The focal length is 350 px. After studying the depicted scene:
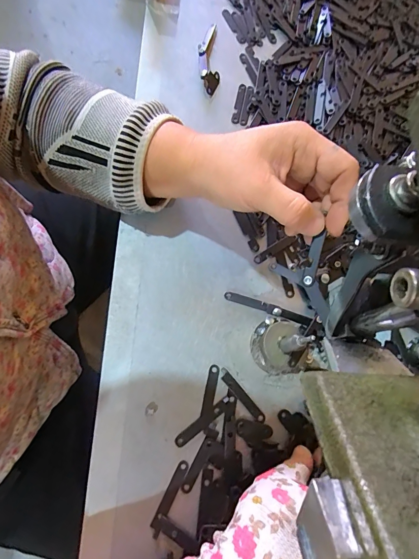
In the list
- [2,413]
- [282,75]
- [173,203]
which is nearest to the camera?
[2,413]

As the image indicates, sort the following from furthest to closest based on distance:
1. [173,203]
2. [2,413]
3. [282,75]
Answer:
1. [282,75]
2. [173,203]
3. [2,413]

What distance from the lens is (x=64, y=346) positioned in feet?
1.34

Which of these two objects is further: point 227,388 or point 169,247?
point 169,247

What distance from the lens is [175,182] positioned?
271mm

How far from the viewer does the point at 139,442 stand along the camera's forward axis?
0.907ft

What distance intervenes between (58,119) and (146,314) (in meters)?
0.18

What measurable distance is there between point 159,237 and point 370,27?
0.36 metres

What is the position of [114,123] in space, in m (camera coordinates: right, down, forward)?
(-0.075, -0.125, 0.276)

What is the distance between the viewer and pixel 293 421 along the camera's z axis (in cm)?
28.7

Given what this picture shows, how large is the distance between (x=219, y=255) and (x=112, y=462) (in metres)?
0.19

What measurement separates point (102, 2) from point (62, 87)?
1460 mm

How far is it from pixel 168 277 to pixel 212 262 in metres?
0.04

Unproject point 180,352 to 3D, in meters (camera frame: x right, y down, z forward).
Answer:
(-0.025, 0.063, 0.297)

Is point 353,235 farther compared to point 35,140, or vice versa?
point 353,235

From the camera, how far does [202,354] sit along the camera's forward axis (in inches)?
11.73

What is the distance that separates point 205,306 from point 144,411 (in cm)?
10.1

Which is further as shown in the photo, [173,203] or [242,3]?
[242,3]

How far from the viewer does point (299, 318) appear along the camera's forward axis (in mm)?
310

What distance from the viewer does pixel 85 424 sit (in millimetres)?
436

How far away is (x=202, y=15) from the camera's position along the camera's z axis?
15.65 inches

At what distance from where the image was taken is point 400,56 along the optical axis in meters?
0.40

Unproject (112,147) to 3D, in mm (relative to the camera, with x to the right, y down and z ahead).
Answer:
(-75, -102, 268)
